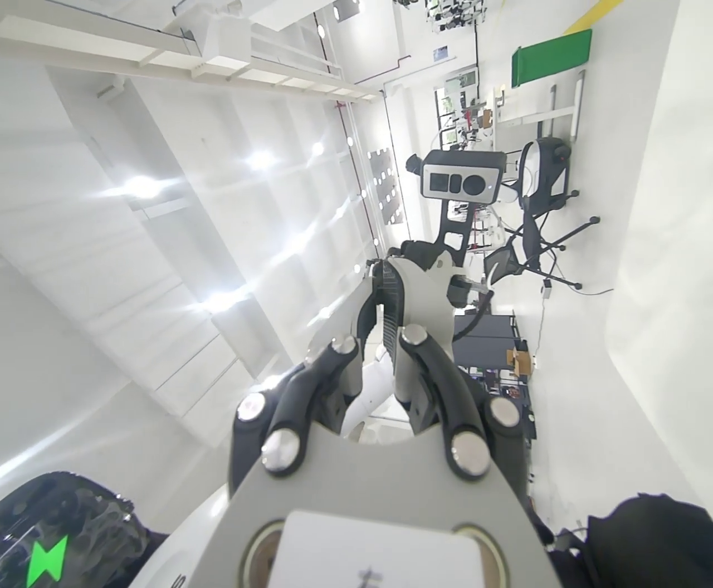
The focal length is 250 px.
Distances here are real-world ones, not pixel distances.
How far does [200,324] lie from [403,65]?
7.012m

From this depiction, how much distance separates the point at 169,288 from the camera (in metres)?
3.158

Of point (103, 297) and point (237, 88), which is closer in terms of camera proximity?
point (103, 297)

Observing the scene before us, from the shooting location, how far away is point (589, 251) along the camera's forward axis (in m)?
1.886

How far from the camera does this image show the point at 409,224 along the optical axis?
24.577 ft

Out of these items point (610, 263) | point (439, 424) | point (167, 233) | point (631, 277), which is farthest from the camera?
point (167, 233)

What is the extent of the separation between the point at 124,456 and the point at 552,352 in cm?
511.4

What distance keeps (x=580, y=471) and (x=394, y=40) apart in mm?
8223

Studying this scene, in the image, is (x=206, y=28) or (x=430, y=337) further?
(x=206, y=28)

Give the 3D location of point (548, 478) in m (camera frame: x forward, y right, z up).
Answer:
(3.513, 2.406, -2.867)

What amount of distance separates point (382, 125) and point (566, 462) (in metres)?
7.607

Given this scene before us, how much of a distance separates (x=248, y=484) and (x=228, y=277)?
4404 millimetres

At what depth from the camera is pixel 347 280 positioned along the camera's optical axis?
22.502ft

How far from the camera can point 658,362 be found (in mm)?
380

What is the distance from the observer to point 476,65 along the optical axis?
5541 millimetres

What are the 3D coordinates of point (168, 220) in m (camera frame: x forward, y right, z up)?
(3.345, -2.821, 0.731)

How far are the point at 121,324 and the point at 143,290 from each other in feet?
1.368

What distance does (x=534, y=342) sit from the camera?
3707 mm

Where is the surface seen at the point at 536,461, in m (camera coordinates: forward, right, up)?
(4.138, 2.640, -3.109)

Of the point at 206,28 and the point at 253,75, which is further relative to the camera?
the point at 253,75

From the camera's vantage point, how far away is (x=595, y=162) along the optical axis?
1689 mm

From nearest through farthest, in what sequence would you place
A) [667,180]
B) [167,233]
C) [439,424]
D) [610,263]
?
[439,424] < [667,180] < [610,263] < [167,233]

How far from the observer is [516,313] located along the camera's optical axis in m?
4.607
